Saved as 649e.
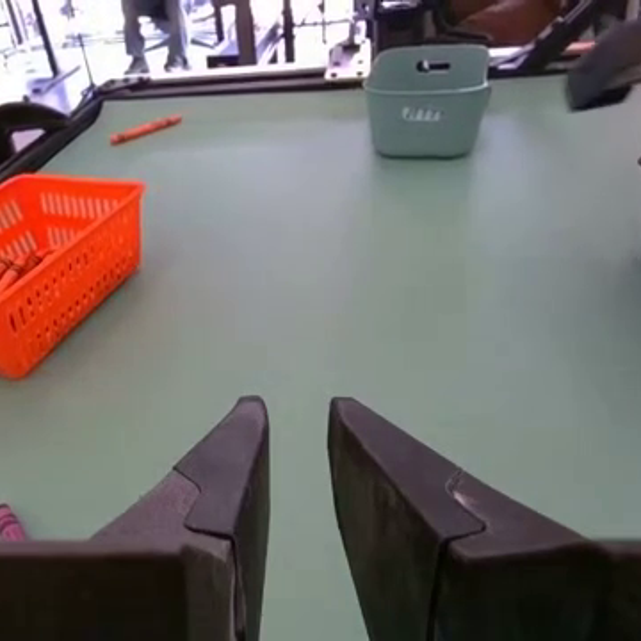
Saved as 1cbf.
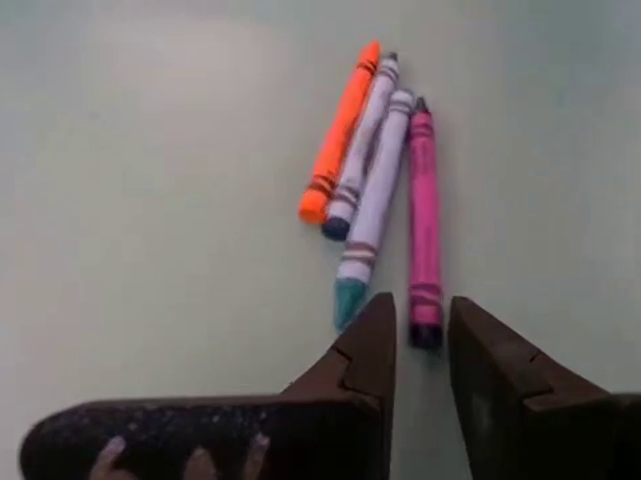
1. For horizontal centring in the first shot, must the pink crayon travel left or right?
right
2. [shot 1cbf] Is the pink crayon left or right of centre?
right
